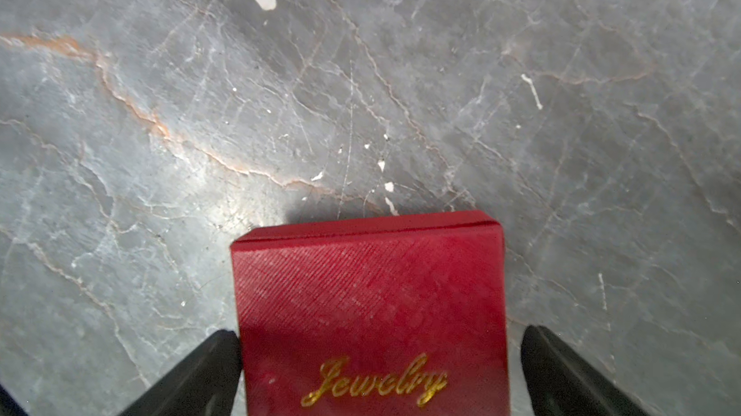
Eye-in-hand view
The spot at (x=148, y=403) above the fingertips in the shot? No
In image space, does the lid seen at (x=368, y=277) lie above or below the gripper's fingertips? Above
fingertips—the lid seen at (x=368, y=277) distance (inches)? About 0.8 inches
